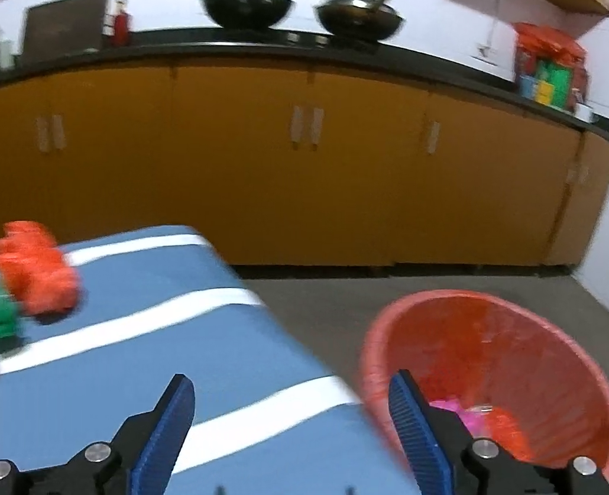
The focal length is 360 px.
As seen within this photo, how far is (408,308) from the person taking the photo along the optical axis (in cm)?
35.5

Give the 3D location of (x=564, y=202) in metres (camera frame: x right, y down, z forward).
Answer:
(1.123, -0.225, 1.277)

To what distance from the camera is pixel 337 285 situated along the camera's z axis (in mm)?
1278

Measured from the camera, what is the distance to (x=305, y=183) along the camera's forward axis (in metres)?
1.093

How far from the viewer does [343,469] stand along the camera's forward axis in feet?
0.632

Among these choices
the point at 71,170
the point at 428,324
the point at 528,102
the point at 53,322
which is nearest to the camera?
the point at 53,322

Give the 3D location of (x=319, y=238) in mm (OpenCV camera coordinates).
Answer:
(49, -31, 1197)

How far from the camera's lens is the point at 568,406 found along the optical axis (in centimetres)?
29.3

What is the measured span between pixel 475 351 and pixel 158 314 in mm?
360

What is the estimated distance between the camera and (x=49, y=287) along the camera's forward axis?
259 millimetres

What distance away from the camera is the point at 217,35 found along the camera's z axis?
1098 millimetres

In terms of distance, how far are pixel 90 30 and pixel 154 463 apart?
164.2cm

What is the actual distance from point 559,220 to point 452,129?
72.9cm

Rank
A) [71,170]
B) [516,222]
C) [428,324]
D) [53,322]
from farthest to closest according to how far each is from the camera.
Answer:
[516,222] > [71,170] > [428,324] > [53,322]

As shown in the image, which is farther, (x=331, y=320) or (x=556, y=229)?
(x=556, y=229)

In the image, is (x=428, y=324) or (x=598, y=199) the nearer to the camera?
(x=428, y=324)

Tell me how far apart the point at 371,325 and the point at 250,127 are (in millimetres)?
692

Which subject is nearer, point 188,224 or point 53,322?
point 53,322

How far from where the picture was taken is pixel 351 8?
102.0 centimetres

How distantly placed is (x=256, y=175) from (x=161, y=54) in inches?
17.99

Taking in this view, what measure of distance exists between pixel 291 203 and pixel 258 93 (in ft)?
1.156

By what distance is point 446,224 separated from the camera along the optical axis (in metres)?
1.252

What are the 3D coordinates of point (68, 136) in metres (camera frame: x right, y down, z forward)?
(-0.681, -0.345, 0.872)
